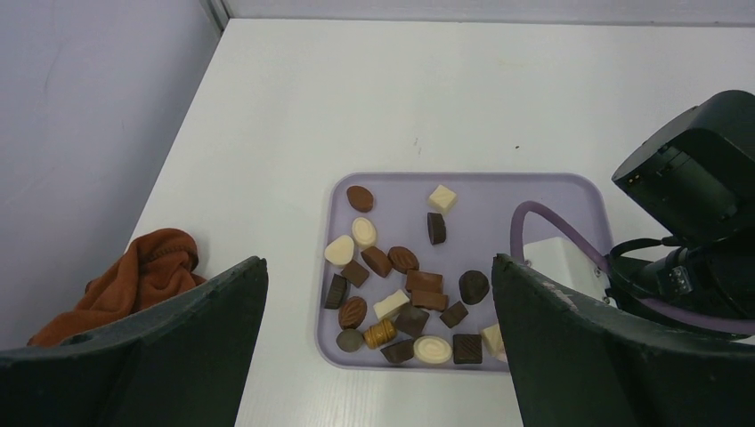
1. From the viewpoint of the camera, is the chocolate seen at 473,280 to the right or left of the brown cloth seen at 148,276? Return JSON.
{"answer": "right"}
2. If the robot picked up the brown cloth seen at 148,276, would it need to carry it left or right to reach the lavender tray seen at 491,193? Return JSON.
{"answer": "right"}
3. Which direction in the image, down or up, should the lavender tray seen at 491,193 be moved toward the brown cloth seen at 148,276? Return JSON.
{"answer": "down"}
